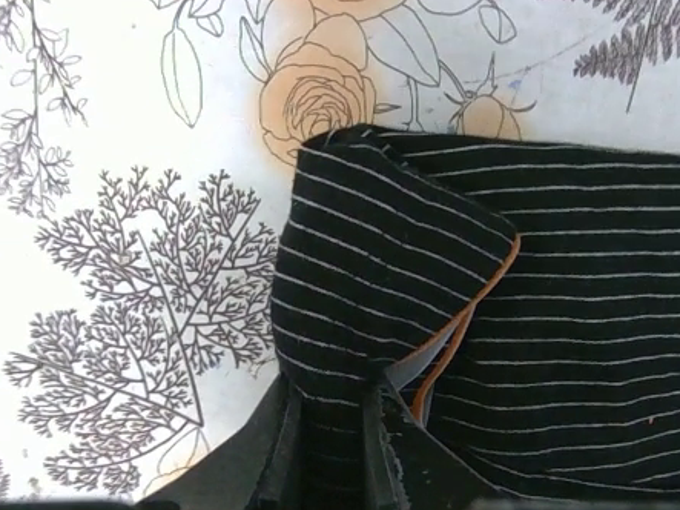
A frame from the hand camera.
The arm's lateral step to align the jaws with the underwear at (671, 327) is 0.09m to the right.
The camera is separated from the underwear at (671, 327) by 0.17m.
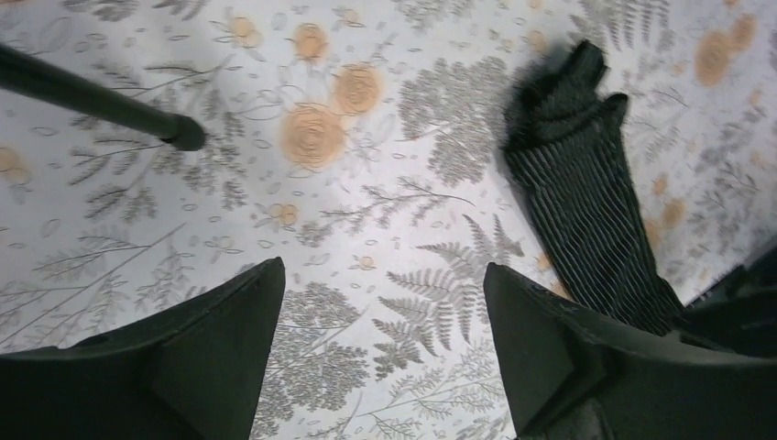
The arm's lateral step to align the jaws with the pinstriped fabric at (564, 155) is 0.13m to the right.
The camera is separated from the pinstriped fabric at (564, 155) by 0.29m.
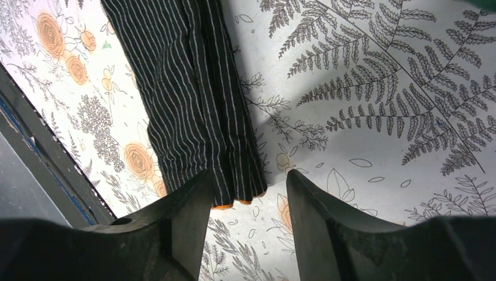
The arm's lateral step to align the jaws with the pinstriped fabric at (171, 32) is 0.05m to the left.
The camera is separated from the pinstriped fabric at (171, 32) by 0.16m.
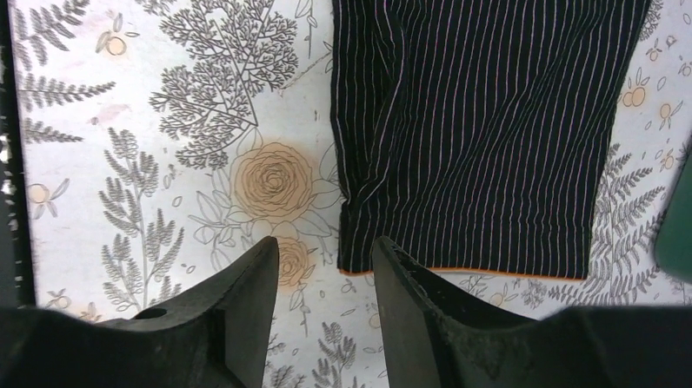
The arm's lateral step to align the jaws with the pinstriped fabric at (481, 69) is 0.08m to the right.
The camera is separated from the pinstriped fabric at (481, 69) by 0.19m.
